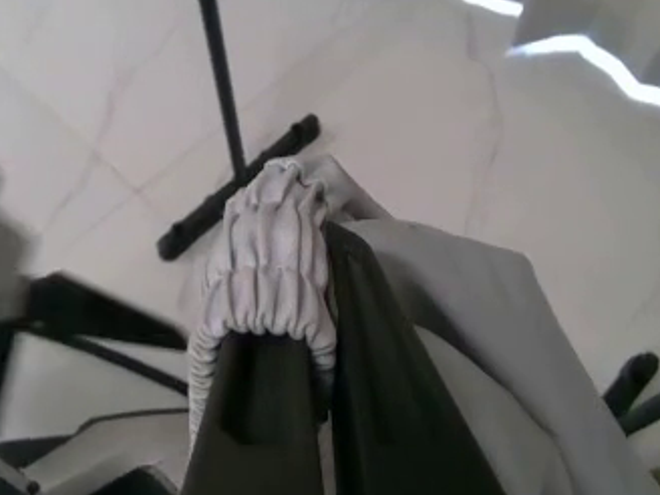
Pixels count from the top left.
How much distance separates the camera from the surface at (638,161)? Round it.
127 centimeters.
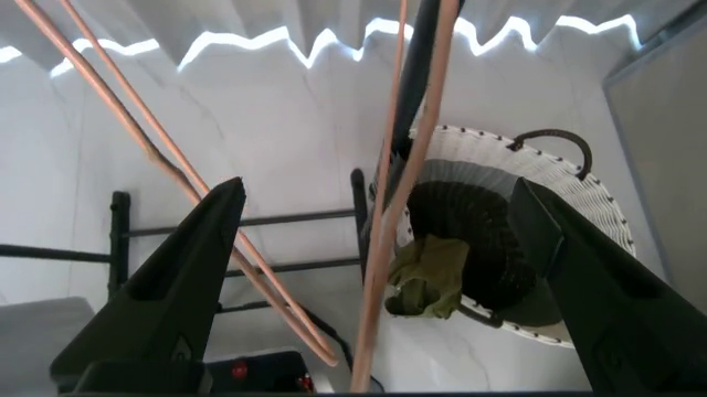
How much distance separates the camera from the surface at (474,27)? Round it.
117 centimeters.
